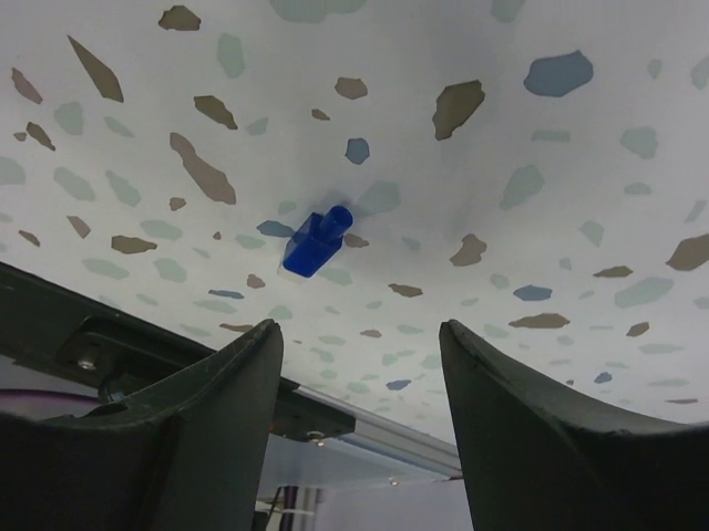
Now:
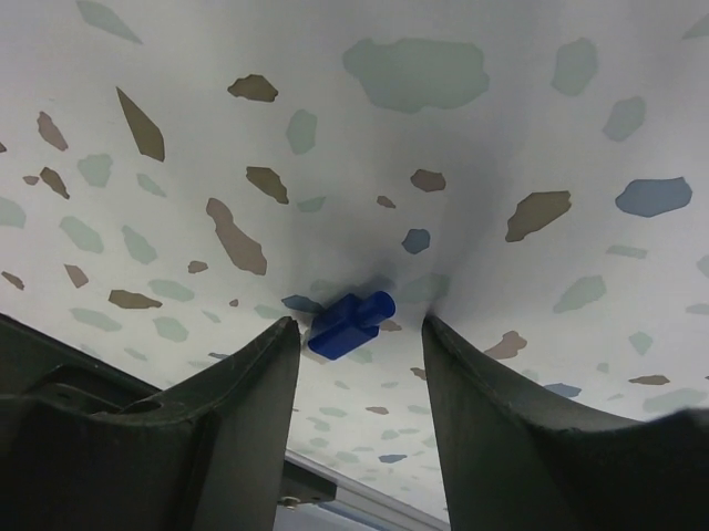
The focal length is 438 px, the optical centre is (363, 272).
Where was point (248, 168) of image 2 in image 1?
[195, 98]
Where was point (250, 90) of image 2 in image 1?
[177, 21]
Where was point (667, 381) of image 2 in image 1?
[630, 271]
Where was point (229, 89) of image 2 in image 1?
[160, 22]
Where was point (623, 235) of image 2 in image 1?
[541, 118]
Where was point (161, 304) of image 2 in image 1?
[156, 246]
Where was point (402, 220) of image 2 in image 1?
[339, 131]
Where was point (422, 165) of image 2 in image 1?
[341, 73]
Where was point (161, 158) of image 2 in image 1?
[120, 99]
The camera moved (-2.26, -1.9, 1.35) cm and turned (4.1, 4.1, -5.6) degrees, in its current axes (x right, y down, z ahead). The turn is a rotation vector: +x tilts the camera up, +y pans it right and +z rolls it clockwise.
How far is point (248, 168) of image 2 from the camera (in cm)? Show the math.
Match in image 1: (195, 98)
Lens distortion: small
Corrected for the turn = (195, 98) rotated by (-4.1, -4.1, 5.6) degrees = (180, 112)
Shift in x = 180 - 248 = -68 px
Pixels from centre = 180 - 363 = -183 px
Depth = (focal length * move right - pixels from centre * move ahead) / shift = (438 * (-2.26) - (-183) * 1.35) / (-68) = (-989.88 - (-247.05)) / (-68) = -742.83 / (-68) = 10.9 cm
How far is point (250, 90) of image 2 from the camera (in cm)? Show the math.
Match in image 1: (177, 21)
Lens distortion: small
Corrected for the turn = (177, 21) rotated by (-4.1, -4.1, 5.6) degrees = (171, 36)
Shift in x = 171 - 250 = -79 px
Pixels from centre = 171 - 363 = -192 px
Depth = (focal length * move right - pixels from centre * move ahead) / shift = (438 * (-2.26) - (-192) * 1.35) / (-79) = (-989.88 - (-259.2)) / (-79) = -730.68 / (-79) = 9.2 cm
